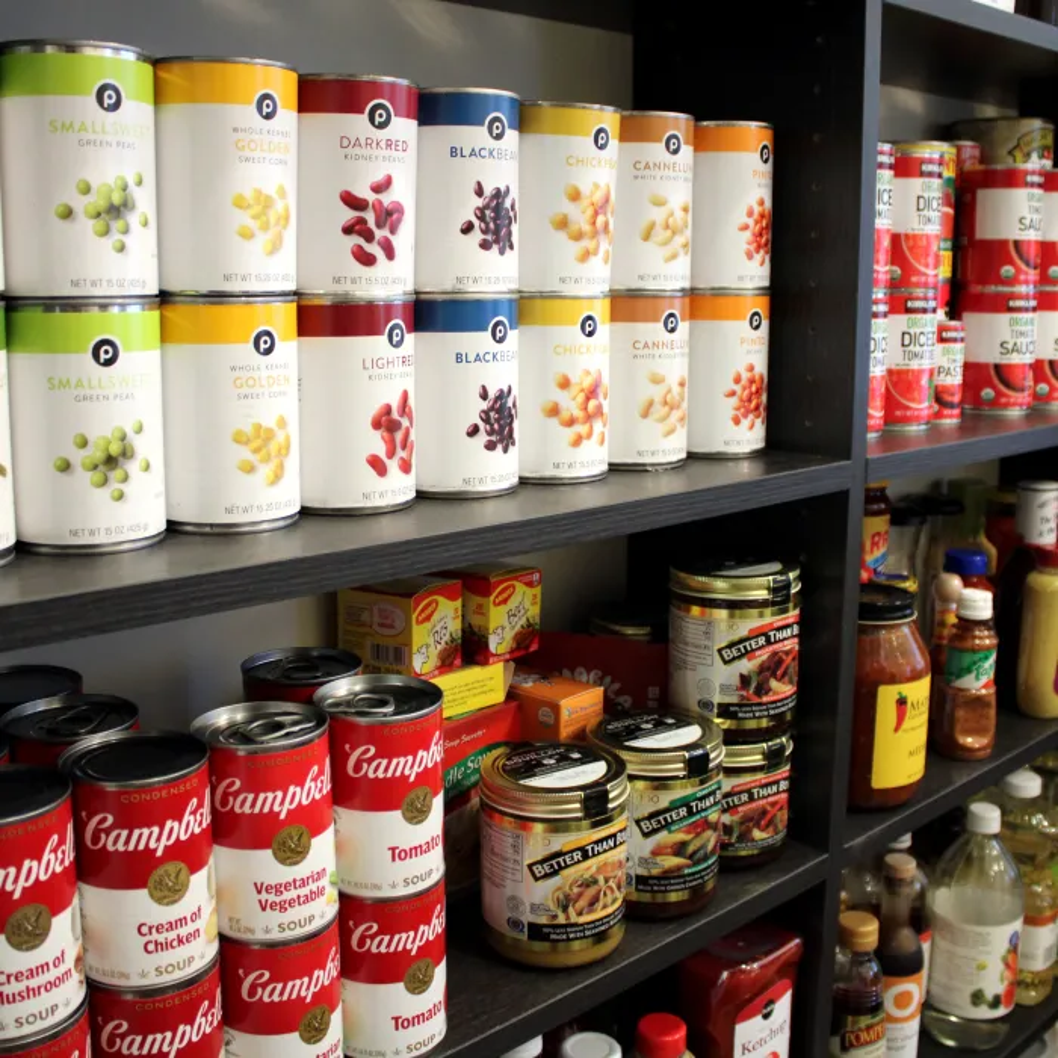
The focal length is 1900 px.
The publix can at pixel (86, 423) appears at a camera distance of 808mm.
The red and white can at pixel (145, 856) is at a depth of 807mm.
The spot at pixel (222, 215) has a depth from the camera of 838mm.
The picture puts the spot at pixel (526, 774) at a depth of 1011mm.
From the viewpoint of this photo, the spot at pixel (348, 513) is 913mm away.
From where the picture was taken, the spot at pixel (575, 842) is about 985mm away.
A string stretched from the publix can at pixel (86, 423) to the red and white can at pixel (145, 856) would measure 185mm.
